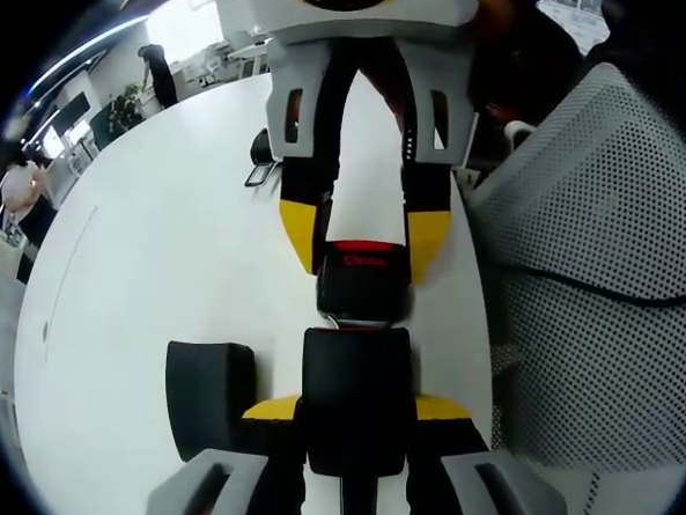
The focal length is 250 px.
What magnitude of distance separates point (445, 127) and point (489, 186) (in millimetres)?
114

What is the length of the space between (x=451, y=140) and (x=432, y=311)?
9.7 centimetres

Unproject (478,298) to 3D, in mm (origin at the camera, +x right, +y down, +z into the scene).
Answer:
(88, 25, 140)

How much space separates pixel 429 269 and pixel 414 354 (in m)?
0.057

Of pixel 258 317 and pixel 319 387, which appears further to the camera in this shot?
pixel 258 317

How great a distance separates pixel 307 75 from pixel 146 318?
0.647ft

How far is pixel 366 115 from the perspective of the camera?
0.269 metres

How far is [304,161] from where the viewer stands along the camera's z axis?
0.366ft

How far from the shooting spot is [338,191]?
0.193 metres

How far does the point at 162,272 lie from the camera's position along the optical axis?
164 millimetres

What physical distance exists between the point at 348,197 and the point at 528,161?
145mm

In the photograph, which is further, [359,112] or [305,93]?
[359,112]

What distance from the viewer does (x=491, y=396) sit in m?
0.107

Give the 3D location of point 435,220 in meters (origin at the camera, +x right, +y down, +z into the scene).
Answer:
(0.044, -0.018, 0.110)

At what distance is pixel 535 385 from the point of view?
105mm

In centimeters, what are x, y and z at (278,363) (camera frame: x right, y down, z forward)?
(-3.7, 6.0, 12.7)

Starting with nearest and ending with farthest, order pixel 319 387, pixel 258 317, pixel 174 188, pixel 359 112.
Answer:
pixel 319 387
pixel 258 317
pixel 174 188
pixel 359 112

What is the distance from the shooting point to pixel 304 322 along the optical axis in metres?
0.139

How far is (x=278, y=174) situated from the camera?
211 mm

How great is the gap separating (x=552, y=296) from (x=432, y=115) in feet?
0.413

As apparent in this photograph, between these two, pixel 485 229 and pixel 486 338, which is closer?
pixel 486 338

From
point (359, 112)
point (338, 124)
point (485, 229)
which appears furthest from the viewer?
point (359, 112)

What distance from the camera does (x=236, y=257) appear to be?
0.544 feet
